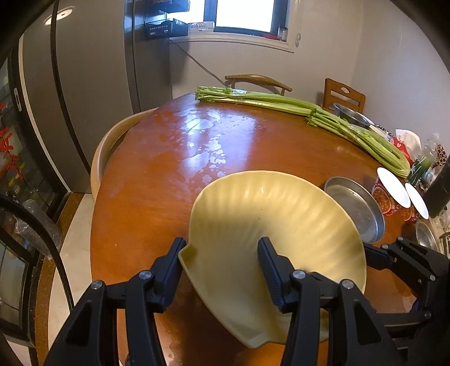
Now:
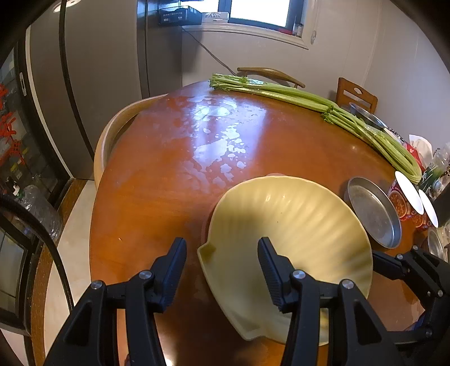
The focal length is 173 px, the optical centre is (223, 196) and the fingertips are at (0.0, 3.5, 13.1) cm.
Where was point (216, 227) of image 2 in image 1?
[196, 227]
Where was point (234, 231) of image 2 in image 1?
[214, 230]
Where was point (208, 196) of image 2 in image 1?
[190, 204]
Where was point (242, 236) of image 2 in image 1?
[224, 236]
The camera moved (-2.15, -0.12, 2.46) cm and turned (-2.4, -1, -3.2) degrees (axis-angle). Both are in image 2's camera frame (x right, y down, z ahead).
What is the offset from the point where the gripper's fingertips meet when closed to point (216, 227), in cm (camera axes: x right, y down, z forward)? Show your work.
Same point in image 1: (196, 227)
Lens distortion: too large to triangulate
Depth ≈ 13.3 cm
Right of the camera = (x - centre x) * depth / focal length = (216 - 223) * 13.3 / 173 = -0.5 cm
Down from the camera = (y - centre y) * depth / focal length = (227 - 196) * 13.3 / 173 = 2.4 cm
From the fingertips = (right, down, depth) - fingertips = (-0.5, 2.4, 13.3) - (0.0, 3.5, 13.1) = (-0.5, -1.1, 0.2) cm
Is that point where the fingertips would close? maybe
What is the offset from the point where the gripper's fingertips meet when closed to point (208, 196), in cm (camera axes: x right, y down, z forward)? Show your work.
Same point in image 1: (190, 204)
Lens distortion: small
Corrected for the turn = (190, 204) rotated by (2.4, 1, 3.2) degrees = (193, 195)
Shift in x = 193 - 208 = -15 px
Pixels from centre = 193 - 223 = -30 px
Depth = (focal length * move right - pixels from centre * move ahead) / shift = (173 * (-2.15) - (-30) * 2.46) / (-15) = (-371.95 - (-73.8)) / (-15) = -298.15 / (-15) = 19.9 cm
Right of the camera = (x - centre x) * depth / focal length = (208 - 223) * 19.9 / 173 = -1.7 cm
Down from the camera = (y - centre y) * depth / focal length = (196 - 196) * 19.9 / 173 = 0.0 cm
From the fingertips = (right, down, depth) - fingertips = (-1.7, 0.0, 19.9) - (0.0, 3.5, 13.1) = (-1.7, -3.5, 6.8) cm
Is that point where the fingertips would close? no
